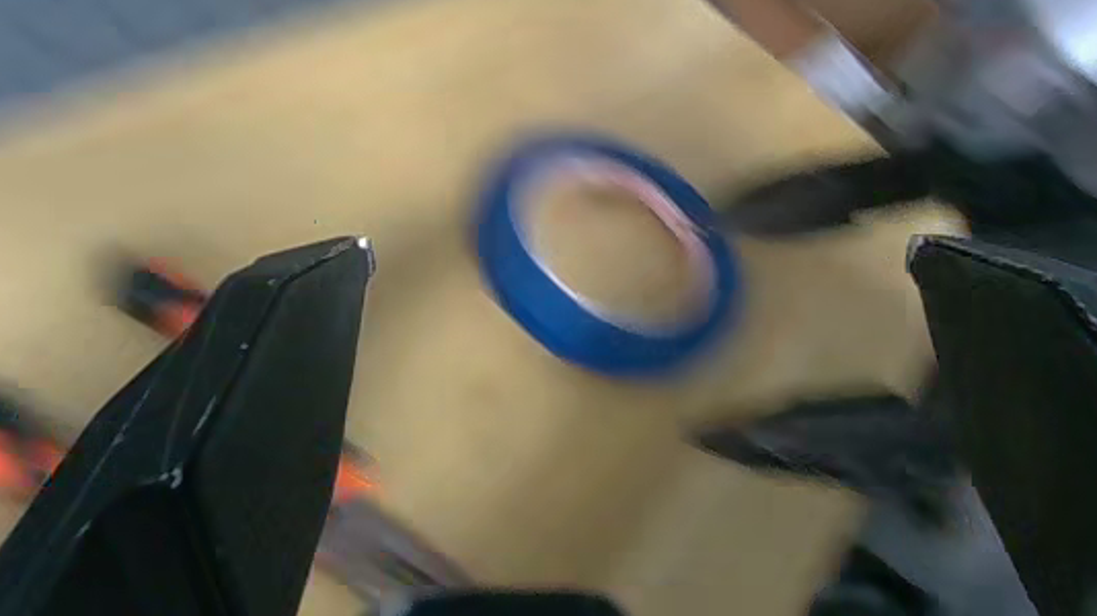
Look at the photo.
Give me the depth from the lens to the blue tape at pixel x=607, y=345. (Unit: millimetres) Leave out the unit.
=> 290
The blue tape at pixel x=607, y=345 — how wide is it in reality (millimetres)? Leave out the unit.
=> 108
